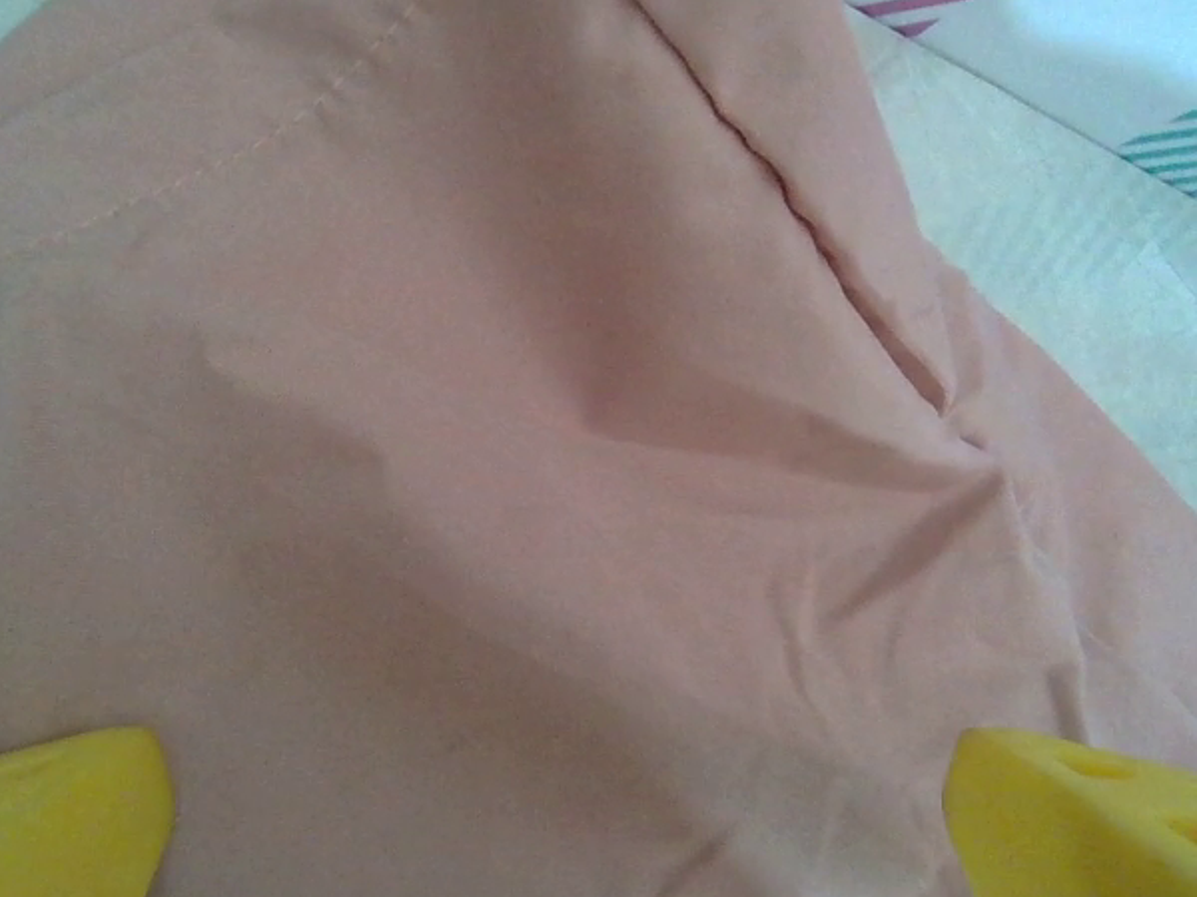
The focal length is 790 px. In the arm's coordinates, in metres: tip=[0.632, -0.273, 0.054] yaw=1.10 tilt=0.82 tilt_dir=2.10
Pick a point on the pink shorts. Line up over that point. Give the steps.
Pink shorts: at (519, 433)
Going straight down, the gripper lands at: (471, 748)
Gap right in the picture ≈ 0.006 m
Gap up in the picture ≈ 0.047 m
Picture right, in the arm's axes = (cos(yaw), sin(yaw)) = (cos(1.10), sin(1.10)) = (0.454, 0.891)
Picture up, in the arm's axes = (-sin(yaw), cos(yaw)) = (-0.891, 0.454)
Move = gap right · picture right + gap up · picture up = 0.006 · (0.454, 0.891) + 0.047 · (-0.891, 0.454) = (-0.039, 0.027) m
Target = tip + move = (0.632, -0.273) + (-0.039, 0.027) = (0.593, -0.246) m
Length of the move = √((-0.039)² + 0.027²) = 0.047 m
Already lined up (within 0.02 m)? 0.047 ≥ 0.02, so no
